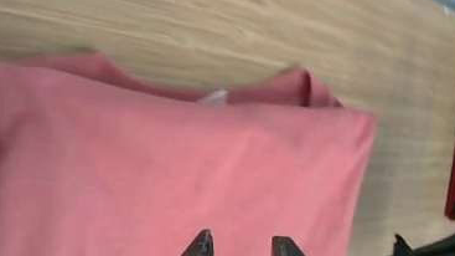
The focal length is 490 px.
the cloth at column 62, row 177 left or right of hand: left
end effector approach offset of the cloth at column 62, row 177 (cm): 5.1
